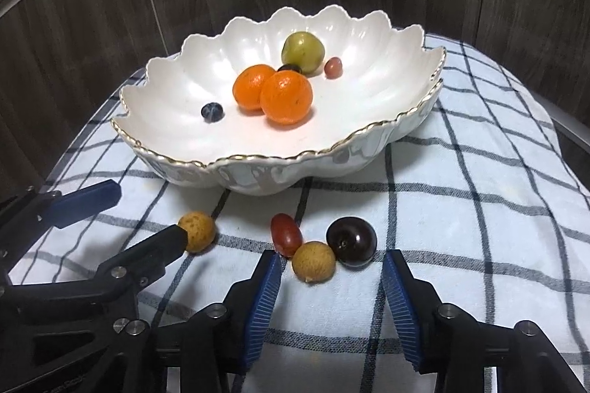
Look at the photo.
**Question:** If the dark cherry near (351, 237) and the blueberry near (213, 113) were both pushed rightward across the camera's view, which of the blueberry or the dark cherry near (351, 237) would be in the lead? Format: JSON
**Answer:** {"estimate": "the dark cherry"}

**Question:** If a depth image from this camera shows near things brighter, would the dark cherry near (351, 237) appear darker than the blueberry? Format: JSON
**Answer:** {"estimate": "no"}

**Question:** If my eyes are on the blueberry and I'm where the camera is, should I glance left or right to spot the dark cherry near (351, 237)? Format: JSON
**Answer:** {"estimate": "right"}

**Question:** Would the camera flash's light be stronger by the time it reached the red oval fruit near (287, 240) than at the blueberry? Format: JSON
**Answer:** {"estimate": "yes"}

